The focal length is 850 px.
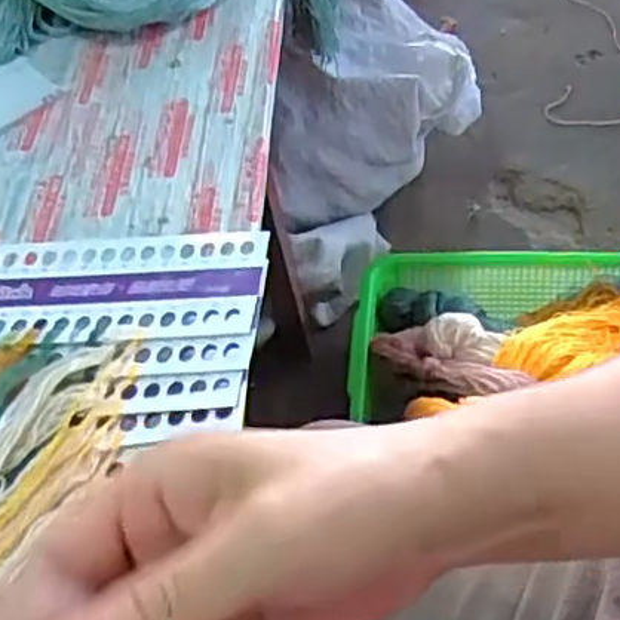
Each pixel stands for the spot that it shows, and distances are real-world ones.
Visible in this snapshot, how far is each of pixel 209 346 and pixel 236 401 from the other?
0.04 meters

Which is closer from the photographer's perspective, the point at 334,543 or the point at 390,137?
the point at 334,543

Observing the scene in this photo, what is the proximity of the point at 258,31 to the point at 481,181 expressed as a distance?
2.526 ft

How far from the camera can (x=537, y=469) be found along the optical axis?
0.28 meters

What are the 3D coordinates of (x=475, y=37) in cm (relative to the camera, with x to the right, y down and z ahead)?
(33.4, -55.1, 163.1)

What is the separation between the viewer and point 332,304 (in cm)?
123.6

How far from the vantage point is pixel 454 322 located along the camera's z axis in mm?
1049

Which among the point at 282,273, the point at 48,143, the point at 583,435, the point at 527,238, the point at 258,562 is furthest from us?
the point at 527,238

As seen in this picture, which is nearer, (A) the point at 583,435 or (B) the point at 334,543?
(B) the point at 334,543

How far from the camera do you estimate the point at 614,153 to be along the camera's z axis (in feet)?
4.59

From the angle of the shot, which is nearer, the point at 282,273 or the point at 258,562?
the point at 258,562

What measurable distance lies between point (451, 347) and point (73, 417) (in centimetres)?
61.1

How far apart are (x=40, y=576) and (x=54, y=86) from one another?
532 millimetres

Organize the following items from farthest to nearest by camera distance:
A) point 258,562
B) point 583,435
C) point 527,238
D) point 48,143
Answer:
point 527,238 > point 48,143 > point 583,435 > point 258,562

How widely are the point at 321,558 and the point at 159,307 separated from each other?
12.92 inches

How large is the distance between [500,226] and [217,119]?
2.567 ft

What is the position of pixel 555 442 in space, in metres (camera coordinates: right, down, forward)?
(0.084, 0.044, 0.290)

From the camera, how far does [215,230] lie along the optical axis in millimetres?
581

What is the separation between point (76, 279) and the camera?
1.894 ft

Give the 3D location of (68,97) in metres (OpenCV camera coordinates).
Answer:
(-0.189, -0.171, 0.684)

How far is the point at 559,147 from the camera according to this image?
4.673 feet

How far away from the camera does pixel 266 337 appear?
1185 mm

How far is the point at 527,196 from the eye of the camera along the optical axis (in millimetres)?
1365
